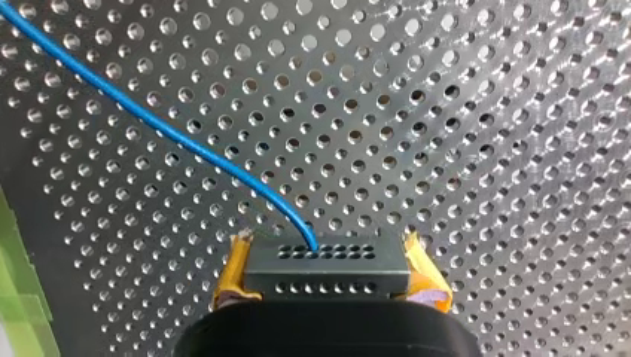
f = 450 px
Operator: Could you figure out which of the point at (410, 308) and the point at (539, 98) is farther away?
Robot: point at (539, 98)
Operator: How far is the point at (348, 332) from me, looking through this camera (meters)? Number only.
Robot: 0.077
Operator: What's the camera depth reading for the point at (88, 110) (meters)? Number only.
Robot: 0.284
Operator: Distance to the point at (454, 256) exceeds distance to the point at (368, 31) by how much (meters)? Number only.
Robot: 0.056
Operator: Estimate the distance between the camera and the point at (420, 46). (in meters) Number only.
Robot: 0.260
